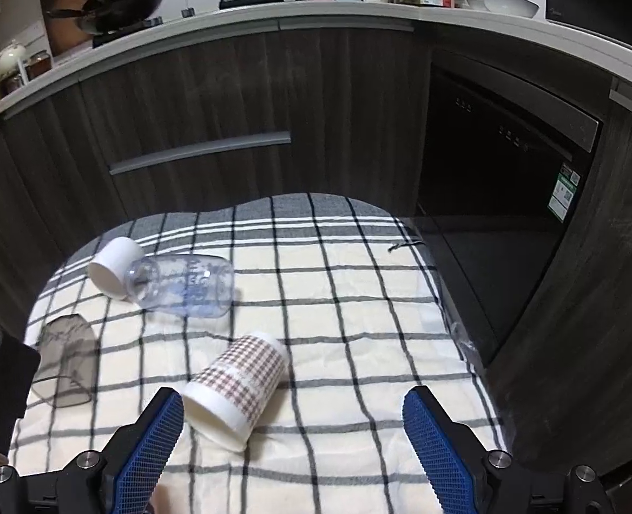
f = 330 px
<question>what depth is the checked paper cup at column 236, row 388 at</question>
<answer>Approximately 233mm.</answer>
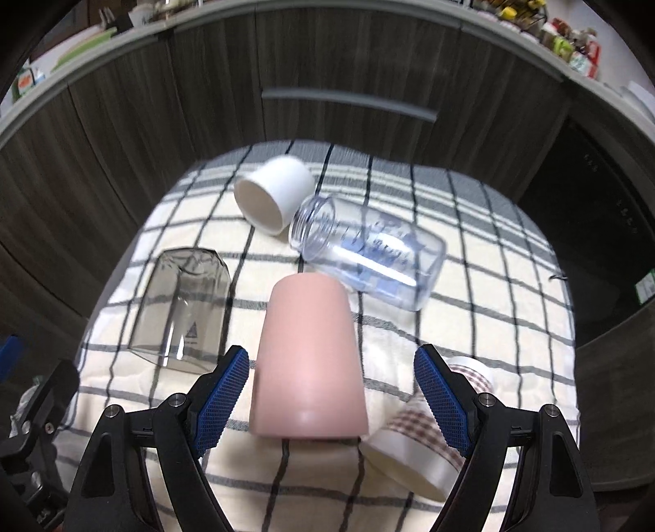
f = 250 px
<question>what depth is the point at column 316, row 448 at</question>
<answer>Approximately 159mm.</answer>
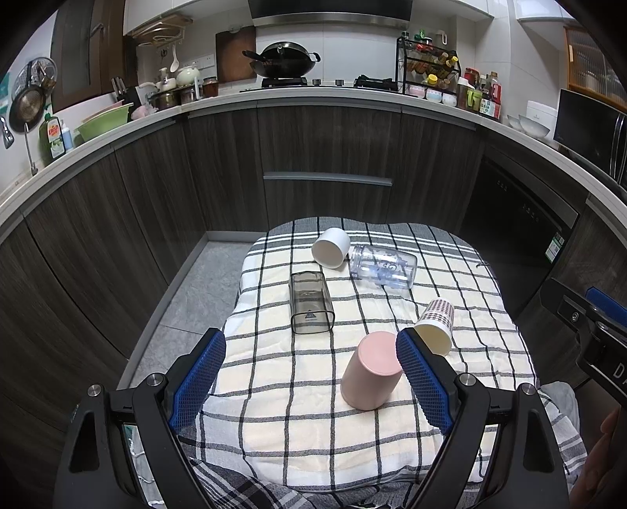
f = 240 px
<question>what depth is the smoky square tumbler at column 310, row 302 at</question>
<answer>Approximately 426mm.</answer>
